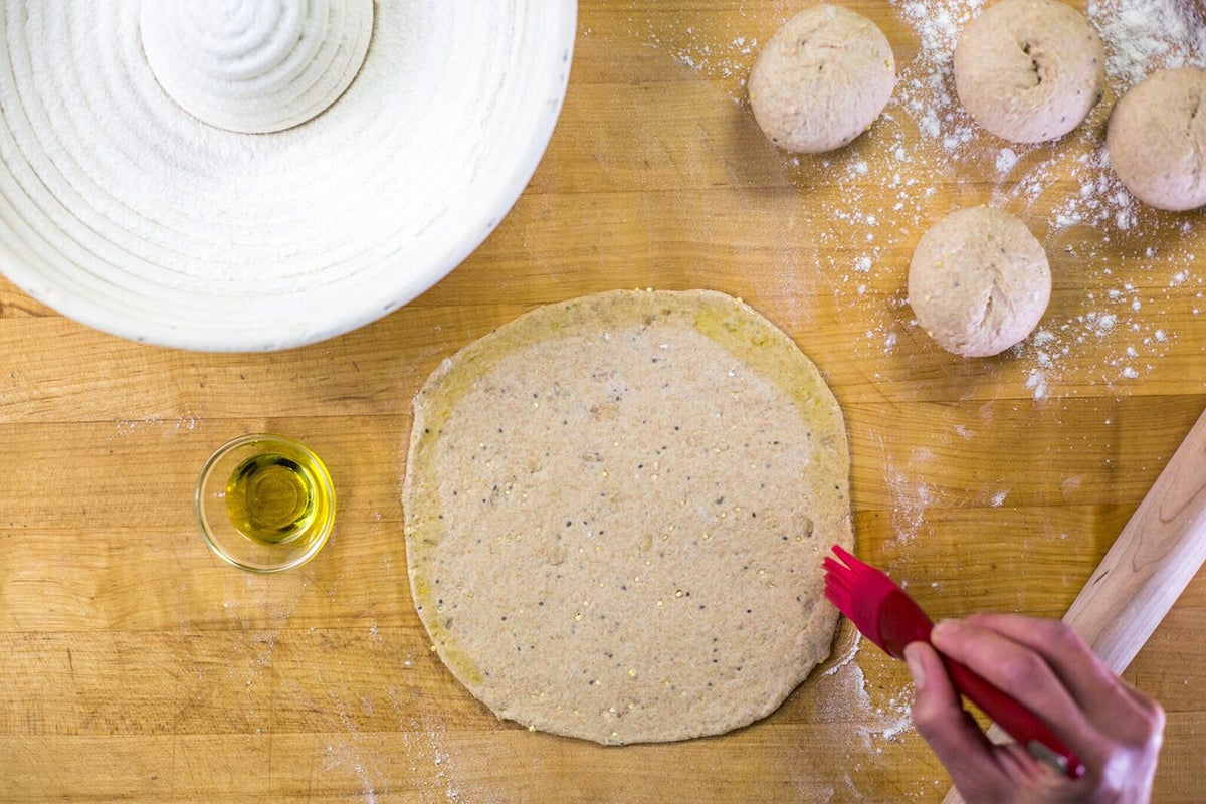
Input: Actual length of the red brush handle seen at (x=973, y=683), please. Give it in inches. Roughly is fine.
Output: 4
Input: How far should the jaws open to grab the small glass bowl? Give it in inches. Roughly is fine.
Output: 3
Input: Teleop here, how wide is the flattened dough round seen at (x=627, y=515) so I can set the jaws? Give it in inches. Roughly is fine.
Output: 8
